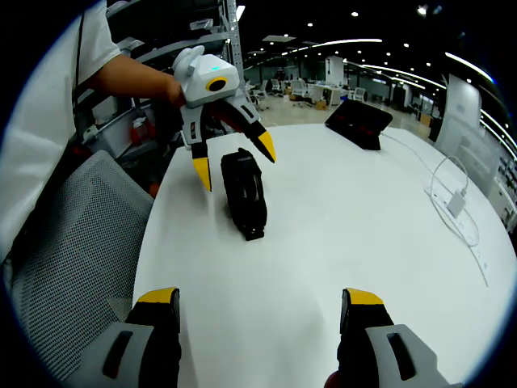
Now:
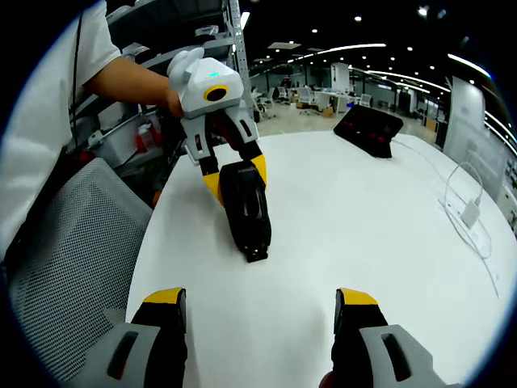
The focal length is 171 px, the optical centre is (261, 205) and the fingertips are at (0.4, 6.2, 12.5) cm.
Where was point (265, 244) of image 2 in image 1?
[262, 224]
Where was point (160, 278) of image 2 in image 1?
[162, 265]
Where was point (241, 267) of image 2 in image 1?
[239, 246]
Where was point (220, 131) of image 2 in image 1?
[220, 117]
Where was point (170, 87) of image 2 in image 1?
[173, 81]
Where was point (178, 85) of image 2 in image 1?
[183, 78]
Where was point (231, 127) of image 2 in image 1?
[232, 112]
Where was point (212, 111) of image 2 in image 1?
[212, 101]
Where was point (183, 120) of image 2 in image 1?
[183, 109]
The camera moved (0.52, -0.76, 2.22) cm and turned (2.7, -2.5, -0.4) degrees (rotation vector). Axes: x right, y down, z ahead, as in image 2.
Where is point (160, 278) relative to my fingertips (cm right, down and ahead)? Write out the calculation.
Match in image 1: (162, 265)
Lens distortion: too large to triangulate
Estimated depth ≈ 16.9 cm
Right of the camera ≈ -12.3 cm
Down from the camera ≈ 8.9 cm
Offset = (right, down, depth) - fingertips = (-12.3, 8.9, 16.9) - (0.4, 6.2, 12.5) = (-12.7, 2.7, 4.4) cm
Would the fingertips close on that exact spot? no
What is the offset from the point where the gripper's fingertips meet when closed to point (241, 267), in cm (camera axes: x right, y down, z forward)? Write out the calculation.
Match in image 1: (239, 246)
Lens distortion: too large to triangulate
Estimated depth ≈ 18.0 cm
Right of the camera ≈ -2.2 cm
Down from the camera ≈ 6.8 cm
Offset = (right, down, depth) - fingertips = (-2.2, 6.8, 18.0) - (0.4, 6.2, 12.5) = (-2.6, 0.6, 5.5) cm
Would the fingertips close on that exact spot? no
